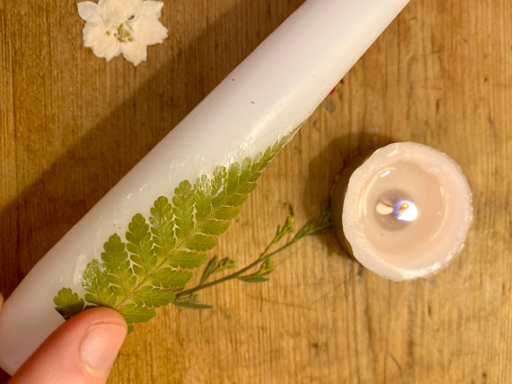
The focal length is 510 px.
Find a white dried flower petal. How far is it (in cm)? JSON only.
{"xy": [148, 30], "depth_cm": 14.9}
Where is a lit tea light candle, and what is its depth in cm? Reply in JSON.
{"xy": [403, 211], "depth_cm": 14.8}
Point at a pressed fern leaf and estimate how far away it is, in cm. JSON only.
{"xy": [166, 244], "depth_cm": 12.4}
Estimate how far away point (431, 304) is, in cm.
15.9
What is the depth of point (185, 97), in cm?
15.2
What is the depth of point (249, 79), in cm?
12.7
